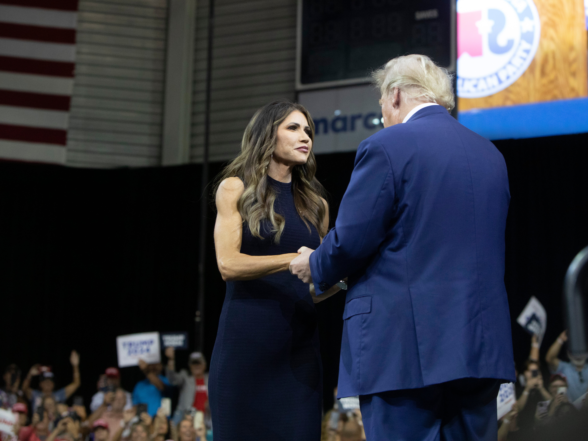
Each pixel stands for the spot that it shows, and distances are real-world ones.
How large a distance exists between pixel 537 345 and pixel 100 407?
4.05m

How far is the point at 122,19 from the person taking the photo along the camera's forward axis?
9324 mm

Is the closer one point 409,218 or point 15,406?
point 409,218

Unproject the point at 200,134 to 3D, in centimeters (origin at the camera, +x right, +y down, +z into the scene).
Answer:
(-130, -120, 919)

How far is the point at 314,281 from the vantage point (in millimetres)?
1483

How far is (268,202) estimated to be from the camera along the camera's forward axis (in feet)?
6.15

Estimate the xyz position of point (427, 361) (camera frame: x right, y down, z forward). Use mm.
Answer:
(260, 273, 1286)

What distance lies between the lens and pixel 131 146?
923cm

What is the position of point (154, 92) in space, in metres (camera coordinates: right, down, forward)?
(-1.97, -1.81, 9.35)

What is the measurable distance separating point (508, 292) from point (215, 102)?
479 centimetres

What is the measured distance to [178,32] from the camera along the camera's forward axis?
928cm

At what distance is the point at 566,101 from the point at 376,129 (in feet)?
7.79

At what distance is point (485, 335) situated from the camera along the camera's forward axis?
132cm

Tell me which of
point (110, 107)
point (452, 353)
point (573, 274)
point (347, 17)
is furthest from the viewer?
point (110, 107)

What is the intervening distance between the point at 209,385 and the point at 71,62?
26.6 feet

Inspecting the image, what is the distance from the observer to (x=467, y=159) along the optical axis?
1404 millimetres

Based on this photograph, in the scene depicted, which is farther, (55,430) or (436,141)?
(55,430)

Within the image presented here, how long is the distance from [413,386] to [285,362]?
57cm

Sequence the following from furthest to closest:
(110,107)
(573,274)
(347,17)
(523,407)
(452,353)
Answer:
(110,107)
(347,17)
(573,274)
(523,407)
(452,353)

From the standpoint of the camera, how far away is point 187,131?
9226 millimetres

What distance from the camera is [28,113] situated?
883cm

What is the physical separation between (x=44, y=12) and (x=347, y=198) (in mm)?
8621
